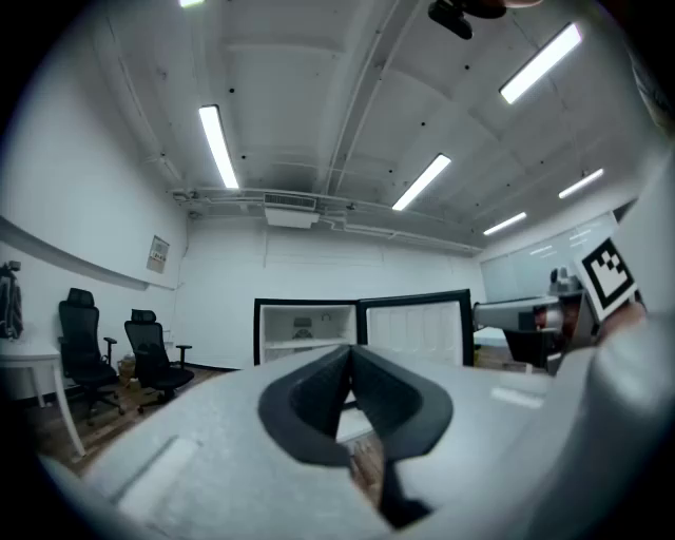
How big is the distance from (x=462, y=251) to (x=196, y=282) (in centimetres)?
704.9

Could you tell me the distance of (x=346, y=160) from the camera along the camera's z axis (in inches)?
84.52

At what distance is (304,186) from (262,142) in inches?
42.31

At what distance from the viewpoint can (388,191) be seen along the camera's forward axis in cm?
306.7

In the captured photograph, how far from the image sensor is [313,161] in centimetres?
221.6

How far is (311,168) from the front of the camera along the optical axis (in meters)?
2.338

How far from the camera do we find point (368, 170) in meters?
2.548

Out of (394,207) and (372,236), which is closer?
(394,207)

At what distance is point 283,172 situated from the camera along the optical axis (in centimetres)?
236.3

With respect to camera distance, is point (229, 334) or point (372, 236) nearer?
point (229, 334)

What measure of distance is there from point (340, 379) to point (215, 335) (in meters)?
3.364

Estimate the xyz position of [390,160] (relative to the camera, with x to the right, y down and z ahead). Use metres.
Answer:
(0.833, -1.831, 2.321)

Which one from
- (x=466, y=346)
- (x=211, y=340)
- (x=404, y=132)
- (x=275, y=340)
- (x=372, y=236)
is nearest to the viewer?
(x=466, y=346)

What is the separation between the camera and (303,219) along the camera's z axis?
9.297 feet

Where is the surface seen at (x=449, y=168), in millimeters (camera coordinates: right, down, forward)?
(2012, -1878, 2324)

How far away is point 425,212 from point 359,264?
91.36 inches

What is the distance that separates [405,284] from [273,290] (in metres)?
2.859

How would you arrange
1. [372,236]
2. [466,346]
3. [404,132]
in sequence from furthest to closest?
1. [372,236]
2. [404,132]
3. [466,346]

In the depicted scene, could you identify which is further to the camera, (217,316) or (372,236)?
(372,236)

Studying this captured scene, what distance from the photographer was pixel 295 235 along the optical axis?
10.316ft

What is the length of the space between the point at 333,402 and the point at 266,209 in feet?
9.490

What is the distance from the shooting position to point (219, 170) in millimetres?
1495

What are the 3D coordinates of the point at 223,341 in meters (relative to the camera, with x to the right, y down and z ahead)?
(-2.121, 1.296, 2.330)
